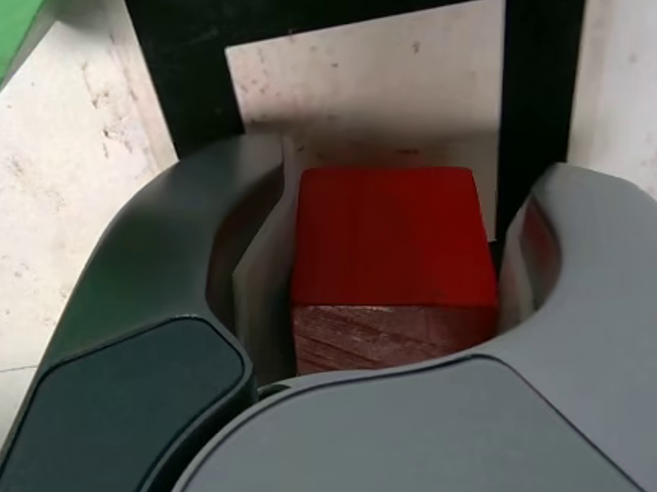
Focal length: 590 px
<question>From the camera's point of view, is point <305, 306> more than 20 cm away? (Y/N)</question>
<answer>N.</answer>
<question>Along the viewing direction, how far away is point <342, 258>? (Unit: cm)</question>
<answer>11.5</answer>
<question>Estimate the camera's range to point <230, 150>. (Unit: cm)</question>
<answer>10.7</answer>
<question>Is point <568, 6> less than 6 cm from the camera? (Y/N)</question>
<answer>N.</answer>
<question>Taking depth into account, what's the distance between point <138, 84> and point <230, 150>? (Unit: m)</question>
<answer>0.033</answer>
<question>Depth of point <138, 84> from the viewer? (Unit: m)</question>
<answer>0.123</answer>
